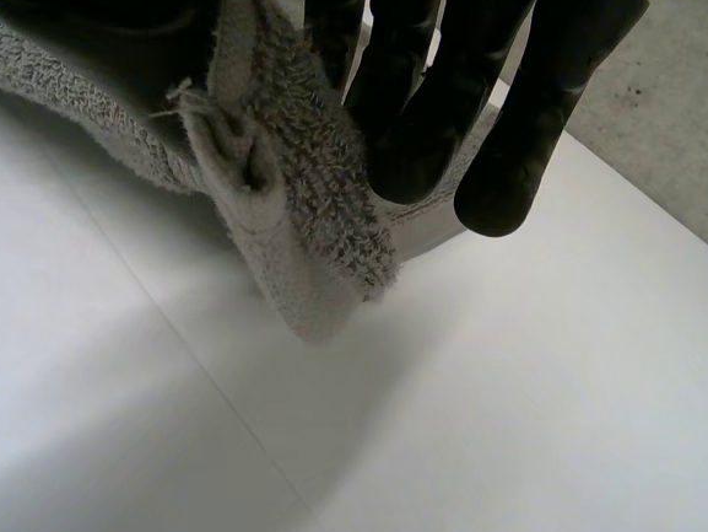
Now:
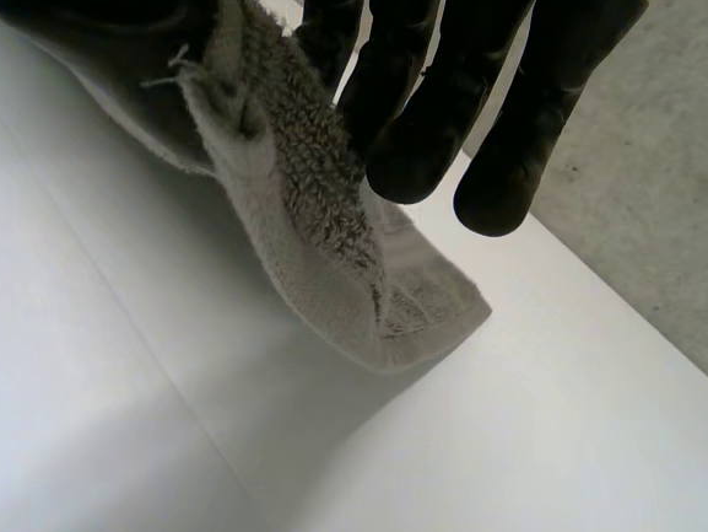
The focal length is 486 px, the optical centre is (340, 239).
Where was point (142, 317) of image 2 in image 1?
[138, 248]
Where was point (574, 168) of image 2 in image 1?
[639, 91]
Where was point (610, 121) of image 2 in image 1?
[687, 28]
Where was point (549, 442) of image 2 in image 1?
[656, 401]
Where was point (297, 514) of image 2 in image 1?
[363, 504]
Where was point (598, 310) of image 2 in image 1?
[677, 251]
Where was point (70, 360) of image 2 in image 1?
[36, 302]
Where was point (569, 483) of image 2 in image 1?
[690, 450]
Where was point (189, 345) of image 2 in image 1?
[203, 284]
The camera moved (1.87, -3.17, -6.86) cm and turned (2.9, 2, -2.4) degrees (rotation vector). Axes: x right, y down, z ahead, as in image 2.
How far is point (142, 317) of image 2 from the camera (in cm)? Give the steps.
In image 1: (138, 248)
Lens distortion: small
Without the rotation = (138, 248) rotated by (-2.9, -2, 2.4) degrees = (117, 264)
Shift in y = 264 - 317 = -53 px
Pixels from centre = 264 - 239 = 25 px
Depth = (focal length * move down - pixels from centre * move ahead) / shift = (486 * (-3.17) - 25 * (-6.86)) / (-53) = (-1540.62 - (-171.5)) / (-53) = -1369.12 / (-53) = 25.8 cm
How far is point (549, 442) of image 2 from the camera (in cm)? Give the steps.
In image 1: (656, 401)
Lens distortion: small
Without the rotation = (656, 401) rotated by (-2.9, -2, 2.4) degrees = (631, 438)
Shift in x = 631 - 549 = 82 px
Pixels from centre = 631 - 340 = 291 px
Depth = (focal length * move right - pixels from centre * move ahead) / shift = (486 * 1.87 - 291 * (-6.86)) / 82 = (908.82 - (-1996.26)) / 82 = 2905.08 / 82 = 35.4 cm
